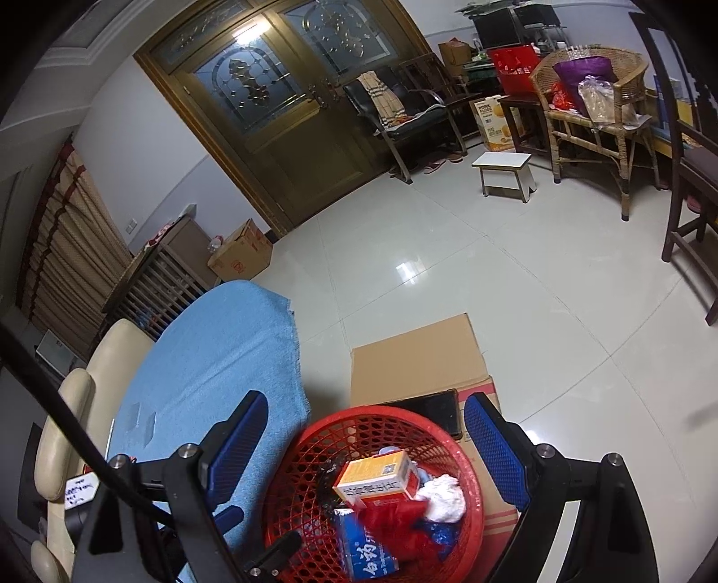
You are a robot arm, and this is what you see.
Tell me how far into the scene the orange box at pixel <377, 477> sits, measured from the camera. Round it.

10 inches

In this picture, how far from the camera is the blue box at pixel <366, 551>? Round it.

9 inches

i need the depth for the small white stool at pixel <504, 172>
Round it.

45 inches

From where the camera is, is pixel <167, 456> the more distant one compared to the white wad at pixel <442, 493>?

Yes

Find the depth of the pale tiled floor at pixel <493, 268>. Round it.

41 inches

